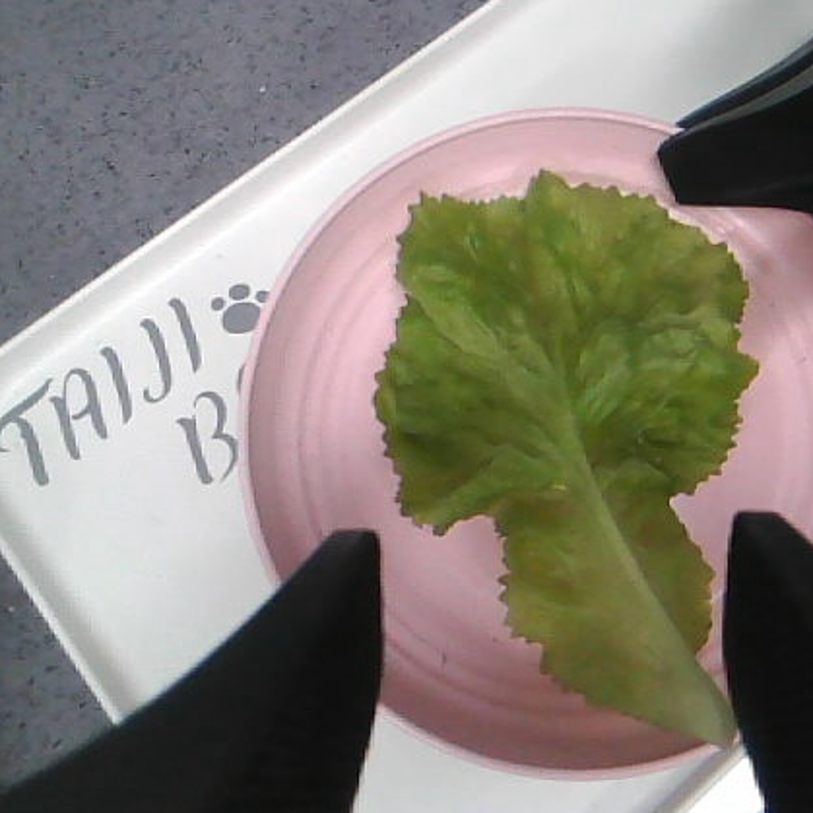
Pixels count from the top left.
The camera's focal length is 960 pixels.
In image terms, to be aligned with the gripper, the tray at (97, 423) must travel to the right.
Since the leaf won't move, the tray at (97, 423) must go to the right in the image to meet it.
